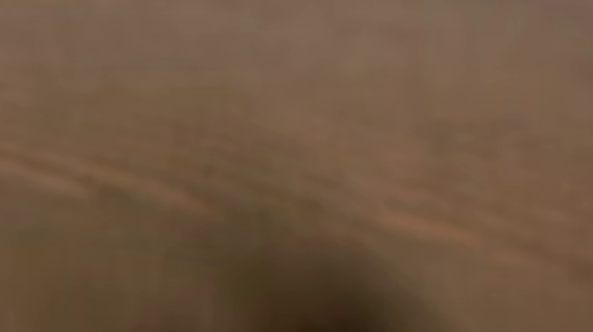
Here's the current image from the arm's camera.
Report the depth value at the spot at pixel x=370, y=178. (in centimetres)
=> About 32.6 centimetres from the camera.
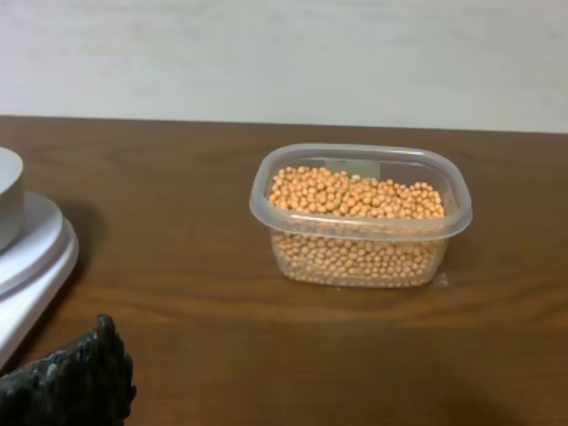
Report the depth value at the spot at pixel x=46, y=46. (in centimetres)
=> About 59.4 centimetres from the camera.
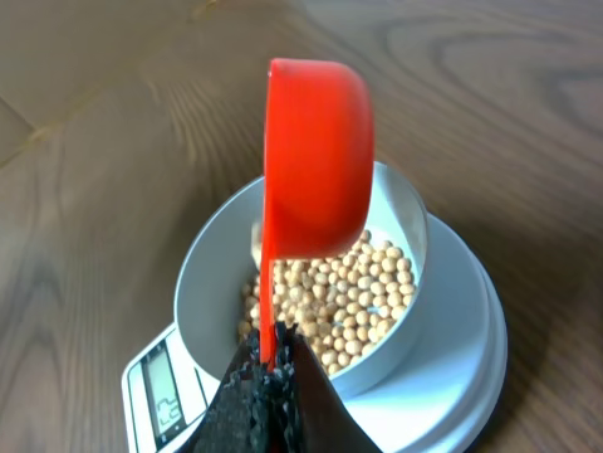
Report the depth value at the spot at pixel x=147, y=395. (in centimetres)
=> About 25.1 centimetres from the camera.
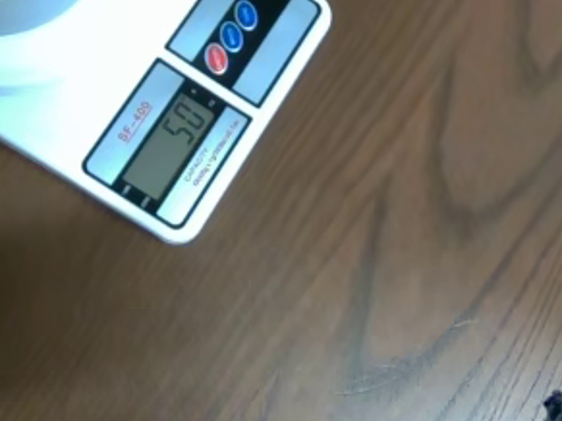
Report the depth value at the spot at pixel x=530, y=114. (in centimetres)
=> About 34.7 centimetres from the camera.
